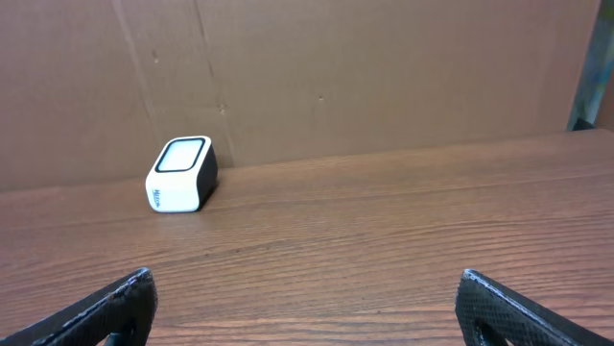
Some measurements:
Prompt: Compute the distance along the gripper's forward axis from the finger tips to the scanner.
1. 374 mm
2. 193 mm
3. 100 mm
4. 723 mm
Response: 1. 374 mm

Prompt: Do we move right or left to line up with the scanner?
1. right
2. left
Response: 2. left

